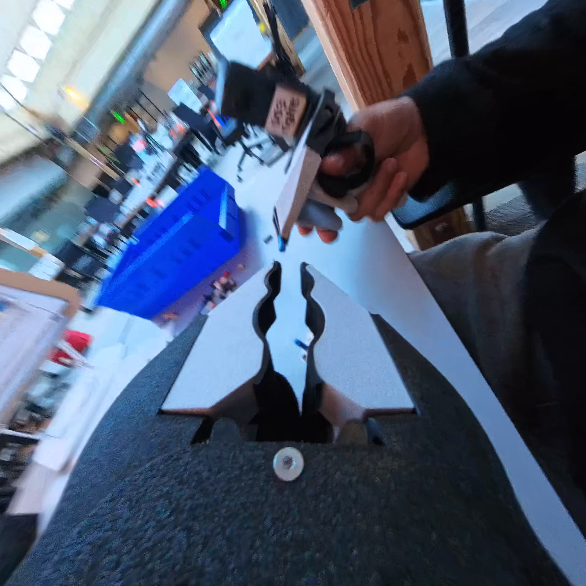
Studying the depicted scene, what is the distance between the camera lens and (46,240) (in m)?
4.89

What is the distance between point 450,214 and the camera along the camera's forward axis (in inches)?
32.35

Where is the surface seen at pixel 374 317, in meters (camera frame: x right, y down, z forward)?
(0.032, 0.009, 0.095)

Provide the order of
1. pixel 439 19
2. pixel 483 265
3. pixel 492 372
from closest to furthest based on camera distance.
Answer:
1. pixel 492 372
2. pixel 483 265
3. pixel 439 19

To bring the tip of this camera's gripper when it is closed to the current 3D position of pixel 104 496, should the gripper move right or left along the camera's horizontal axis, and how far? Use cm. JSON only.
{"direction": "left", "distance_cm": 3.7}

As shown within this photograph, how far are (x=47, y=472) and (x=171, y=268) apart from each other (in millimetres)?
398

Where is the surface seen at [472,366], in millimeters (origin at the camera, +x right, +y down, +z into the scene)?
(114, 47, 155)

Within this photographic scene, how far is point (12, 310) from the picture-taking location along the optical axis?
0.41 meters

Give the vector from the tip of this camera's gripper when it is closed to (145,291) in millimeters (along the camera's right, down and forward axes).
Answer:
(-276, 11, 306)

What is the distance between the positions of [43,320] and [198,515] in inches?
22.09

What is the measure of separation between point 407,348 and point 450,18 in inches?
22.79

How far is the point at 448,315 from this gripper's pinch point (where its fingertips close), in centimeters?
26.3

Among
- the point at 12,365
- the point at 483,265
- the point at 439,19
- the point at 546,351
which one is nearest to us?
the point at 546,351

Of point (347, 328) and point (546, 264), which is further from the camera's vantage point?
point (546, 264)

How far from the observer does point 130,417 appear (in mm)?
62

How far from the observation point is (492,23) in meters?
1.66

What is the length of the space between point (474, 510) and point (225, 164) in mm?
4688

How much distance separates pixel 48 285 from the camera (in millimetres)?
456

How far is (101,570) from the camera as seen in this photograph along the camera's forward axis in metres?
0.04

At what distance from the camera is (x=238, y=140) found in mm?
3003

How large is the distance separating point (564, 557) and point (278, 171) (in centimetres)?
58.2

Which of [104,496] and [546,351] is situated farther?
[546,351]

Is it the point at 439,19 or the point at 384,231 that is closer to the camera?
the point at 384,231

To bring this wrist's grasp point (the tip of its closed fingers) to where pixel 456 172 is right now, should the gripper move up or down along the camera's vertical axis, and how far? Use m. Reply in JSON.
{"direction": "up", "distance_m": 0.101}

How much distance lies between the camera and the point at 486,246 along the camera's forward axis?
1.098 ft

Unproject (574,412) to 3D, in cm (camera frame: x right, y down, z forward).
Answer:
(22.0, 9.4, 19.2)
